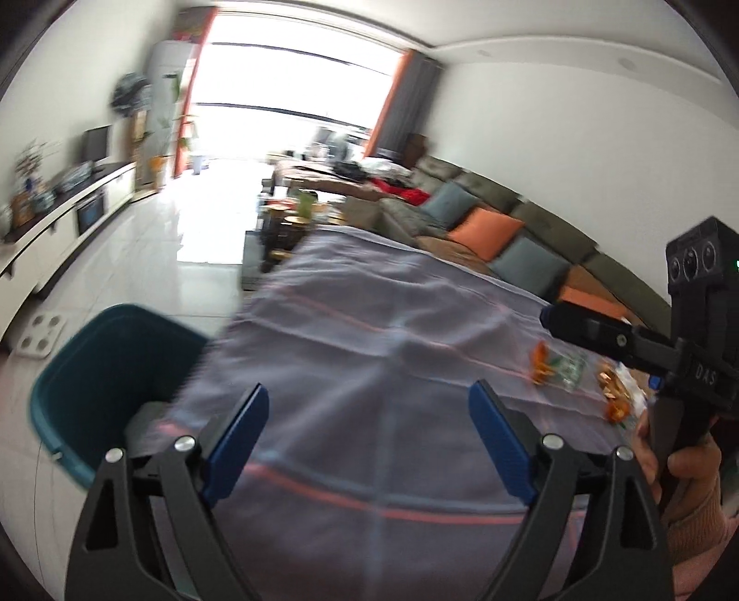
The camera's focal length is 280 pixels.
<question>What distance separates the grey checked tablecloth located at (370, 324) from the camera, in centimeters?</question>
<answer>25.8cm.</answer>
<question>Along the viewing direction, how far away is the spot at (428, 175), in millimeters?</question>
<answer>2708mm.</answer>
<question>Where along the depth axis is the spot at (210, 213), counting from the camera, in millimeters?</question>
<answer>2088mm.</answer>
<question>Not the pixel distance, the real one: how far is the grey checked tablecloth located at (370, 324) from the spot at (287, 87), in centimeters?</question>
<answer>494.1cm.</answer>
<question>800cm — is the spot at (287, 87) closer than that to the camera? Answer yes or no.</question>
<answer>Yes.</answer>
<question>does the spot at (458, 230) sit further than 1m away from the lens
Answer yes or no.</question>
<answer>Yes.</answer>
